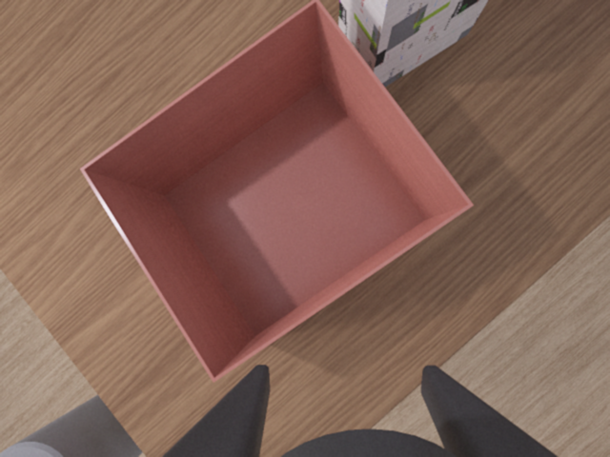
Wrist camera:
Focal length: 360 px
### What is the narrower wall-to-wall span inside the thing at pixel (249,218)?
0.155 m.

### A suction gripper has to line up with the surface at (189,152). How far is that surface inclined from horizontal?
90°.

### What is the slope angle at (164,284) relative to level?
90°.

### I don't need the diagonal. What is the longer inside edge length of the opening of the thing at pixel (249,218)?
0.180 m.

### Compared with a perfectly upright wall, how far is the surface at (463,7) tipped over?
0°.

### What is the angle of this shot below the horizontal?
84°.

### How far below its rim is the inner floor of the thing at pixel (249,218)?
0.109 m.

